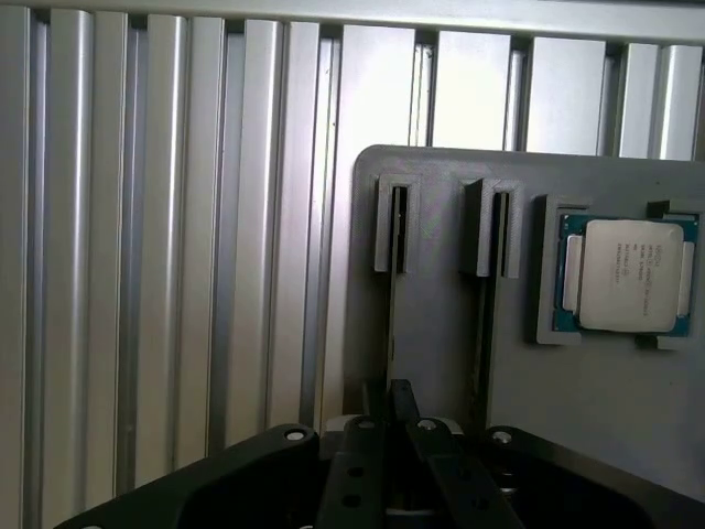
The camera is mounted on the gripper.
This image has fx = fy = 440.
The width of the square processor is 5.1 cm.
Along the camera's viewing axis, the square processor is 16.1 cm out.
